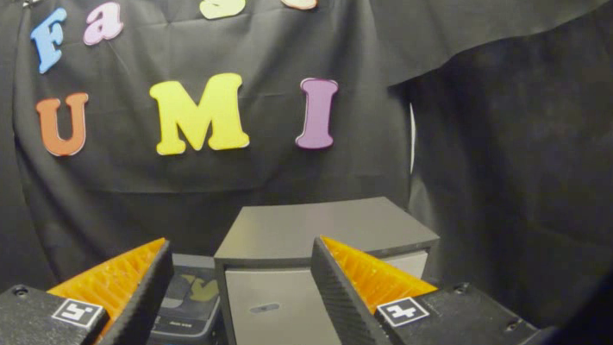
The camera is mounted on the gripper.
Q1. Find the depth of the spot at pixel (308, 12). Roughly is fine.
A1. The depth is 94 centimeters.

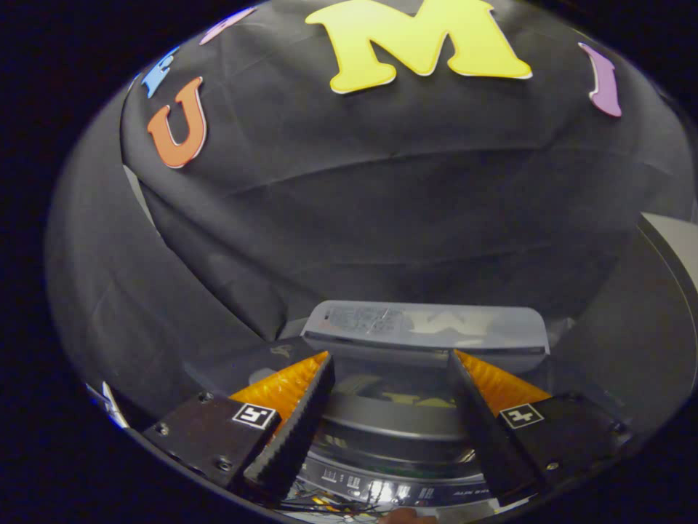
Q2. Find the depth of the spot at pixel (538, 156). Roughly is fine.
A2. The depth is 31 centimeters.

